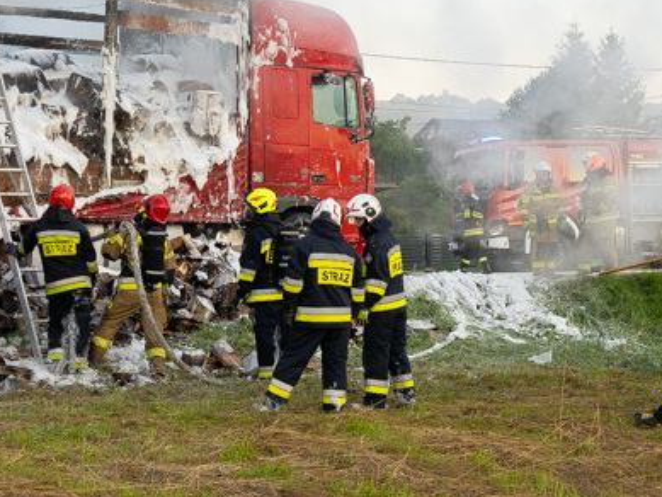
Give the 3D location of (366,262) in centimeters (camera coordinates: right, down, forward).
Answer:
(29, 12, 957)

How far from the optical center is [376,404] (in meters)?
9.58

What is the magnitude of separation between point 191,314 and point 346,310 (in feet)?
12.3

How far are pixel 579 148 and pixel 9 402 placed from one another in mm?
14522

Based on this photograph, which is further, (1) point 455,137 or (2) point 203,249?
(1) point 455,137

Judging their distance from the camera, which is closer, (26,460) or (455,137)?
(26,460)

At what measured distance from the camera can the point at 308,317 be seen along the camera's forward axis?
9.00 m

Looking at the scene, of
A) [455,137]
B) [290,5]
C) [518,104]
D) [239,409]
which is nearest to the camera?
[239,409]

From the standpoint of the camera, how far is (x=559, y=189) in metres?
20.0

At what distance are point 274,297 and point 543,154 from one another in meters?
12.1

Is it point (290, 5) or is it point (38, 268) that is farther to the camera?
point (290, 5)

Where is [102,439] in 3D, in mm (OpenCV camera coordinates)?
(-1509, 1265, 7711)

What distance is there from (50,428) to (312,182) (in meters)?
6.42

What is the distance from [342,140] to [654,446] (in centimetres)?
736

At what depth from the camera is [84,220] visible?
476 inches

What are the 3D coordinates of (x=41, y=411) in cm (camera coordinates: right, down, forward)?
(-222, 125, 894)

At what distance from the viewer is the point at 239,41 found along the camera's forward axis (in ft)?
43.7

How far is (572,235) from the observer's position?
59.3ft

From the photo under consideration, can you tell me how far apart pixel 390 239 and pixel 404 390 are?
1297mm

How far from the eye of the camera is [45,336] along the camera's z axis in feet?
37.4

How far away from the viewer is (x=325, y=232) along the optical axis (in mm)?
9183

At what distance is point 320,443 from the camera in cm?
754

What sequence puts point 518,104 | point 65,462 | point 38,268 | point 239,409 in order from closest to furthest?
point 65,462, point 239,409, point 38,268, point 518,104
